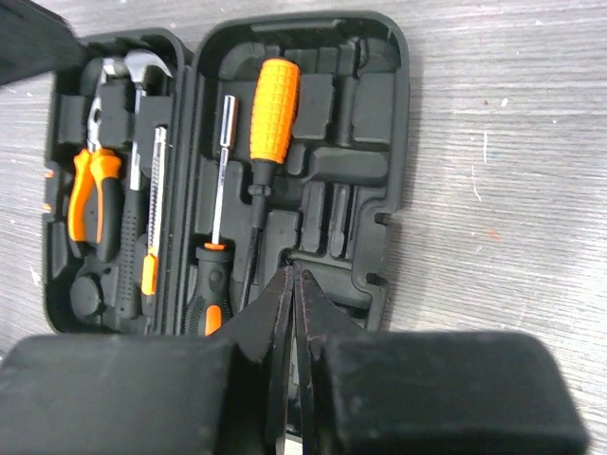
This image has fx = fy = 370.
Comparing the point at (x=141, y=170) and the point at (x=188, y=442), the more distant object is the point at (x=141, y=170).
A string stretched from the point at (x=452, y=140) to the point at (x=413, y=308) would measure ten centimetres.
Of the point at (x=74, y=128) and the point at (x=413, y=308), the shallower in depth is the point at (x=413, y=308).
